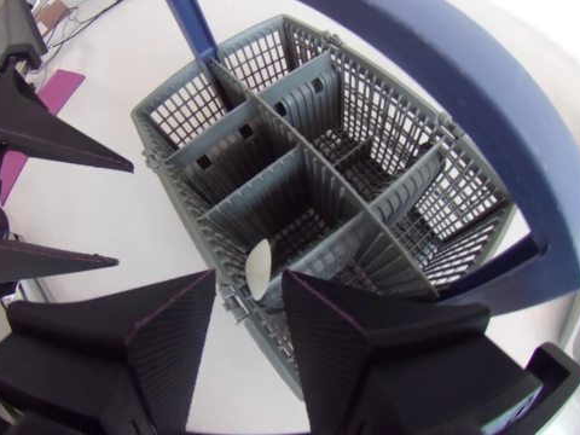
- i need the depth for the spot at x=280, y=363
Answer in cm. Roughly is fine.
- 11 cm.
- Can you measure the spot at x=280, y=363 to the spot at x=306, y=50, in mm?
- 217 mm.
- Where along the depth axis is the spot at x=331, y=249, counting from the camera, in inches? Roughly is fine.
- 5 in.
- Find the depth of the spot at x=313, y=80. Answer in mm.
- 189 mm.
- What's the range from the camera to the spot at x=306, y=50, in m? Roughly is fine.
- 0.19 m.
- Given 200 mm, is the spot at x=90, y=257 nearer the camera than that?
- Yep.
